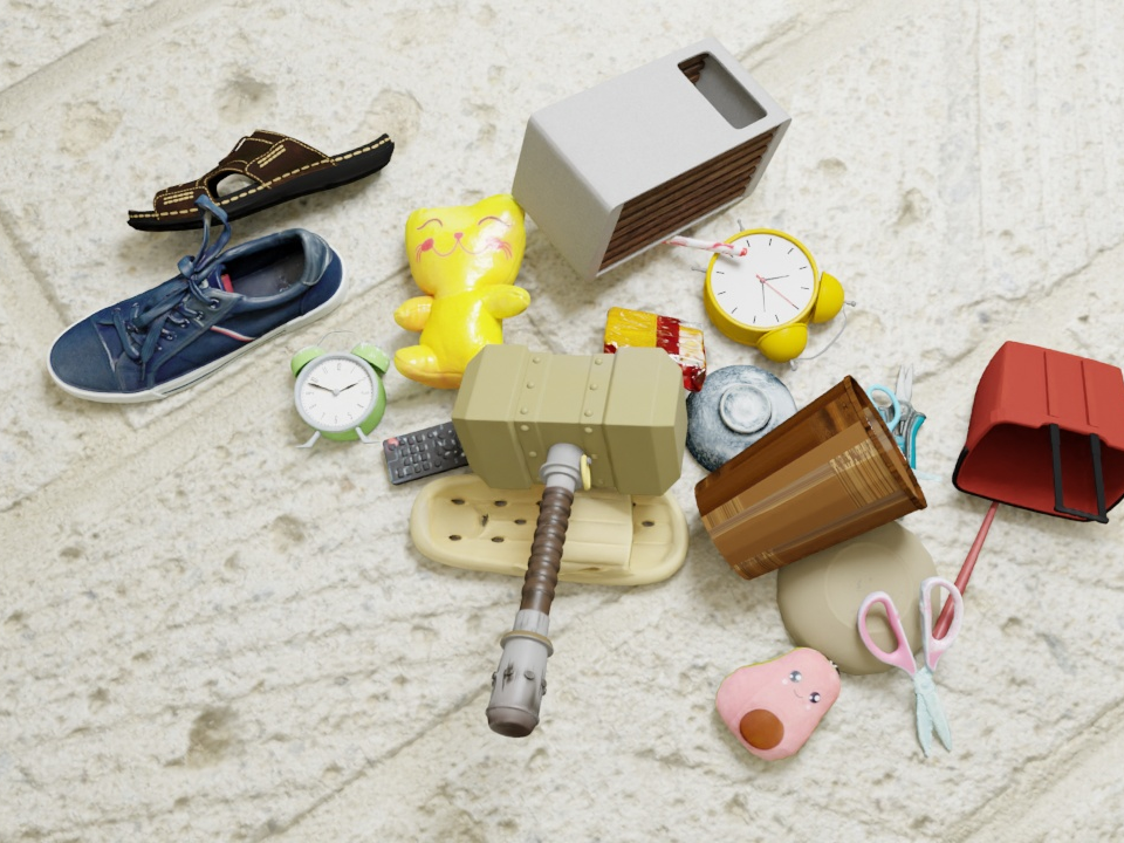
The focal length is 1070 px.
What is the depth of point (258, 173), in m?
1.016
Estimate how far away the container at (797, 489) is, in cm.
94.9
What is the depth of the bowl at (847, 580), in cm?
98.1
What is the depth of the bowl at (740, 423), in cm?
101.6
